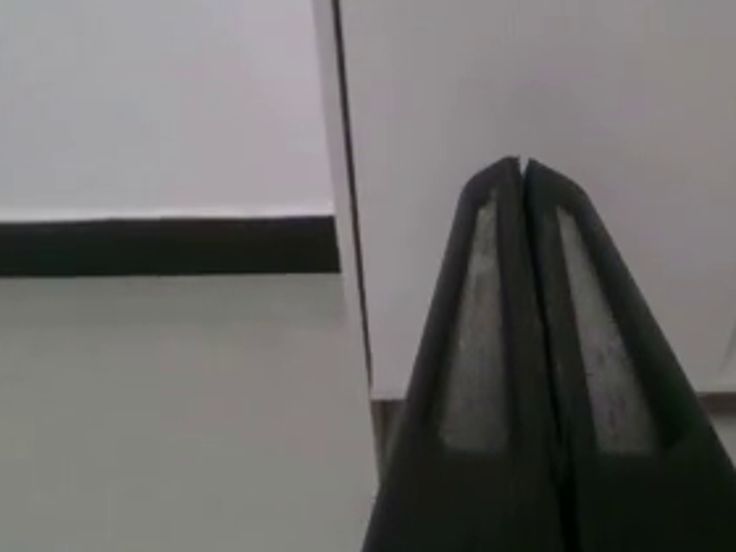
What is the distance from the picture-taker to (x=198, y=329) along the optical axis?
0.90 m

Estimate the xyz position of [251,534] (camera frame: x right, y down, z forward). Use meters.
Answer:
(-0.096, 0.216, 0.753)

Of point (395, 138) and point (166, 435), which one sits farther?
point (166, 435)

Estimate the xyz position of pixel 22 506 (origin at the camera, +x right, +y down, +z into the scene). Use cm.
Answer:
(-29.3, 19.6, 78.6)

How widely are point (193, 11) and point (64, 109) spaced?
167 millimetres

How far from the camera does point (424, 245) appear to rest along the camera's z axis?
1.732 ft

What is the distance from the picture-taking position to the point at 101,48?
0.78 m

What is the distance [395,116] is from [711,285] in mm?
247

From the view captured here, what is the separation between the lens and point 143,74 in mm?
797

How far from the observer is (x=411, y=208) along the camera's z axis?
1.667 ft

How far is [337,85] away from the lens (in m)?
0.44

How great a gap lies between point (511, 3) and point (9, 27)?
524 mm

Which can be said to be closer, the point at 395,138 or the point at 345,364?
the point at 395,138

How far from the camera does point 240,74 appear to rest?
79.2 centimetres

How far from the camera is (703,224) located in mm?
519

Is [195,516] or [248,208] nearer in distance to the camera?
[195,516]

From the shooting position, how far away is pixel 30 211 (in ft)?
2.98

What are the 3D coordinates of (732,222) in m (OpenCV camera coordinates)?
(0.225, -0.033, 0.516)

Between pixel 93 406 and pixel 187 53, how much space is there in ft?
1.12

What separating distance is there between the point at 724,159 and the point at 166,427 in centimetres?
56.0

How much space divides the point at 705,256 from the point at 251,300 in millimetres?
515

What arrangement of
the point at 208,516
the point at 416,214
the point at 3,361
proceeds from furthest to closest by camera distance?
the point at 3,361
the point at 208,516
the point at 416,214

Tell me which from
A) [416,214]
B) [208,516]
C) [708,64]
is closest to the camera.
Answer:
[708,64]
